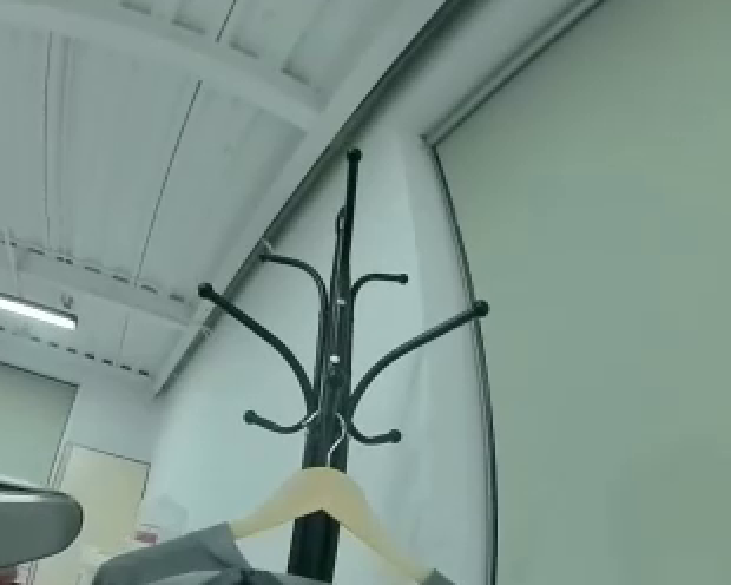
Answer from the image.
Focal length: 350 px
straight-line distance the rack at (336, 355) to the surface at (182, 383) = 3.2 m.
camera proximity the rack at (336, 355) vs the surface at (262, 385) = The rack at (336, 355).
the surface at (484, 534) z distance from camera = 0.6 m.
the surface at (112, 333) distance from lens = 3.1 m.
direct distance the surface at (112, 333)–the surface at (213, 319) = 1.4 m.
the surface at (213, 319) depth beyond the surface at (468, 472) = 2.1 m.
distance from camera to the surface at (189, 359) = 3.1 m.
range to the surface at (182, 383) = 3.1 m.
